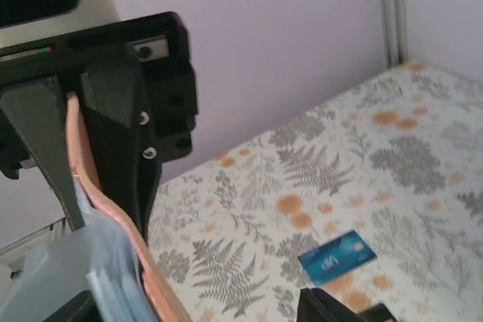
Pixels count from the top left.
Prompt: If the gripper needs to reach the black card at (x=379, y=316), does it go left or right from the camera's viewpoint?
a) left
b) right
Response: b) right

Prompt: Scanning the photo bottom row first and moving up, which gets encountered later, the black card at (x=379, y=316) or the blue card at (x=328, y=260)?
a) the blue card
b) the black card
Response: a) the blue card

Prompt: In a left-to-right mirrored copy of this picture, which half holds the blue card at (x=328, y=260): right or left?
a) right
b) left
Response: b) left

